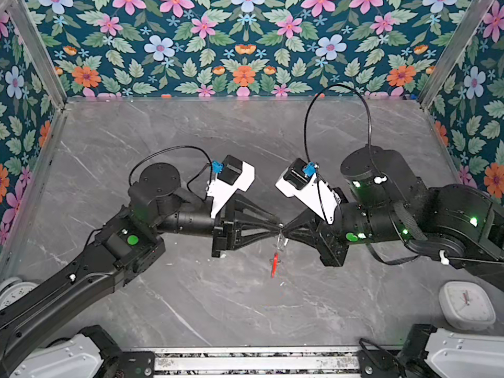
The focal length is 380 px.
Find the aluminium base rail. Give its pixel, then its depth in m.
(340, 370), 0.767 m
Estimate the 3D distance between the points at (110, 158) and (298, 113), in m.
0.587
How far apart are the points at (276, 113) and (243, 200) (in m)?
0.642
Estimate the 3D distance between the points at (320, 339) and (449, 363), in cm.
24.9
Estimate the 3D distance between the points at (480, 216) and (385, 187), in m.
0.098
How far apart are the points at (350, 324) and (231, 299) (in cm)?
25.8
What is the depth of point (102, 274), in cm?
50.3
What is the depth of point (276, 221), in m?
0.604
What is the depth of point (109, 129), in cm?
116.3
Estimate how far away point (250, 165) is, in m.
0.563
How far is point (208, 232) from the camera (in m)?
0.580
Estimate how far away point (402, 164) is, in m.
0.445
